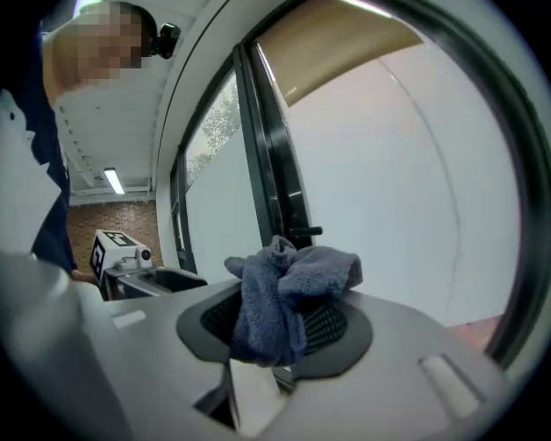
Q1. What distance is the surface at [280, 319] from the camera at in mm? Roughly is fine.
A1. 78 mm

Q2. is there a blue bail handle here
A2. no

